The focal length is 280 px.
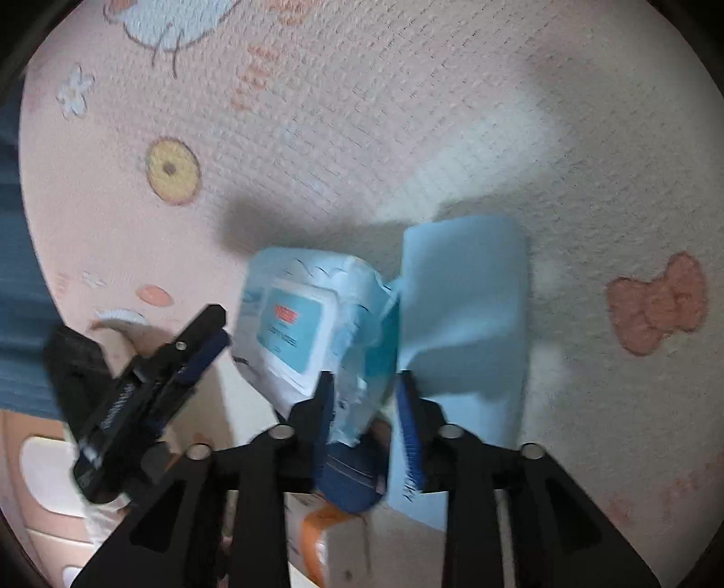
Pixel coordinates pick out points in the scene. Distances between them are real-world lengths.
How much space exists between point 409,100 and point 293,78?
0.077 metres

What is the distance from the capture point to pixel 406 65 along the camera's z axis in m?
0.122

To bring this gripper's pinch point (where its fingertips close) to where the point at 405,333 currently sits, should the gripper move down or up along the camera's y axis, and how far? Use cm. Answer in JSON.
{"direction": "up", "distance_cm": 2.2}

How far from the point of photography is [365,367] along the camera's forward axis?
0.484 ft

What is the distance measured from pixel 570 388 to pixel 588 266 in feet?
0.176

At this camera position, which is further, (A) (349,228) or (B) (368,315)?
(A) (349,228)

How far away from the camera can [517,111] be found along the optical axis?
109 millimetres

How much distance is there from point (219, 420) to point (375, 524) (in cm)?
43.6

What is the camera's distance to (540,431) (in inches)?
3.95

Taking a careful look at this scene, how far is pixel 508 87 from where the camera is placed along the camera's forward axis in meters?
0.108

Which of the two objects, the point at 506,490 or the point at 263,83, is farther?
the point at 263,83

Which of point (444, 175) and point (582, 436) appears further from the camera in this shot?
point (444, 175)

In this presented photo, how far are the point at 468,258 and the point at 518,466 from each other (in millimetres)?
85

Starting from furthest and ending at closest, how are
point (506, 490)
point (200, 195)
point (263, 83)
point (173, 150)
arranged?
point (200, 195) > point (173, 150) > point (263, 83) > point (506, 490)

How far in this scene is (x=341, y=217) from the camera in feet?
0.669

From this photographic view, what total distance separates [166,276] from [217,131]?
211mm

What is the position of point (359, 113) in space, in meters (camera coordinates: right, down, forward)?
(-0.003, -0.121, 0.149)

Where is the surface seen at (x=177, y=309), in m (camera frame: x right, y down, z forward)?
(-0.273, 0.008, 0.344)

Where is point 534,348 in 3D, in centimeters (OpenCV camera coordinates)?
(7.7, 2.0, 10.9)

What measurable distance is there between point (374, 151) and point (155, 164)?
191 millimetres

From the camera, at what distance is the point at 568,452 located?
8.8 centimetres

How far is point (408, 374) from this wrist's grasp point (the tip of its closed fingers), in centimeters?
2.3

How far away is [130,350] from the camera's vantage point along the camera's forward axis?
1.376 ft

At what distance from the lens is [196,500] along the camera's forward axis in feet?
0.151

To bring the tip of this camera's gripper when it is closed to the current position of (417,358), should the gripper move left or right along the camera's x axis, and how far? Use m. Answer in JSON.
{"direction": "right", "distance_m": 0.023}

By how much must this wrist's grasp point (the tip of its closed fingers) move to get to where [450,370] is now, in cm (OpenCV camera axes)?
(3.6, -0.8, -1.5)

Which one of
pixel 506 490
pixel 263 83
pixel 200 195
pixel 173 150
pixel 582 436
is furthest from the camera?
pixel 200 195
